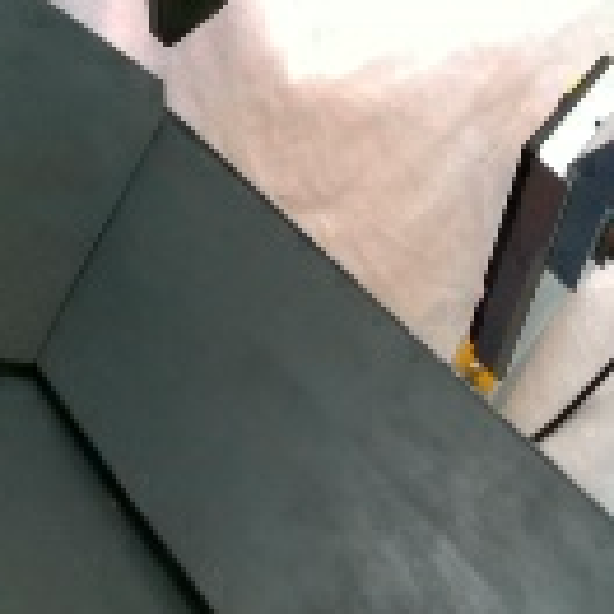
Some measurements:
Estimate how far from the lens the spot at (72,113) is. (in mm)
=> Approximately 530 mm.
camera distance: the spot at (411,160) less than the spot at (486,518)?
=> No.
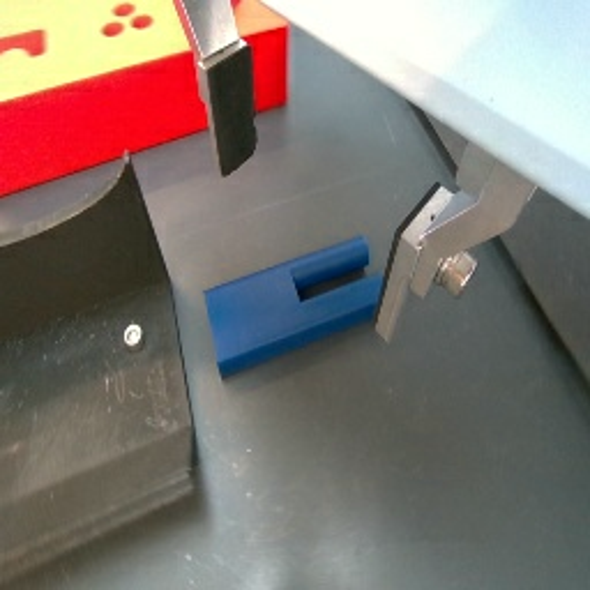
Estimate how far from the lens the spot at (346,275) is. (in mm)
=> Approximately 224 mm.
camera distance: the spot at (487,275) less than the spot at (545,554)?
=> No.
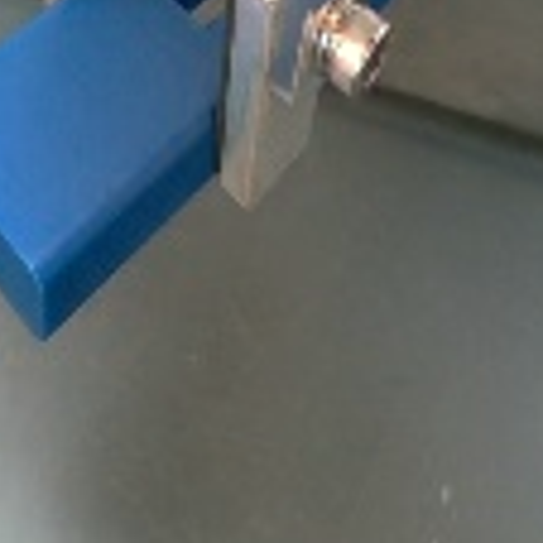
Estimate how far from the lens the spot at (502,132) is. (in mm)
=> Approximately 291 mm.
camera distance: the spot at (252,16) less than the spot at (396,93)?
=> Yes.
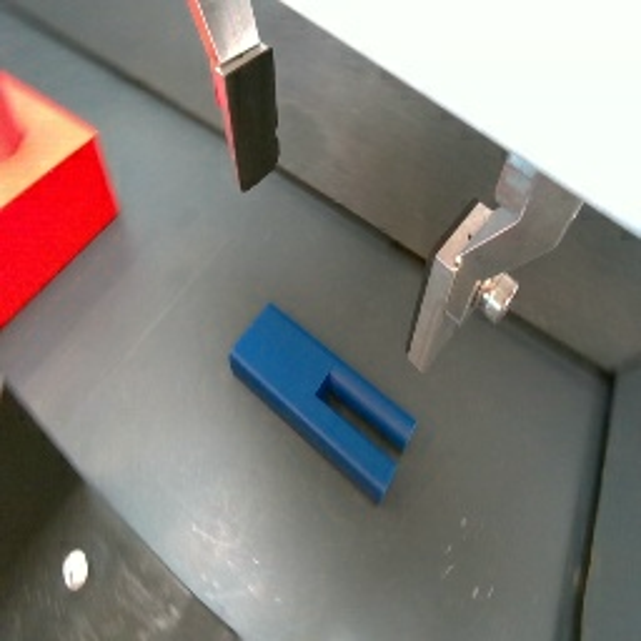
Estimate how far from the lens the spot at (564,151) is. (in mm)
=> Approximately 57 mm.
camera distance: the spot at (194,46) less than the spot at (416,434)?
=> No.
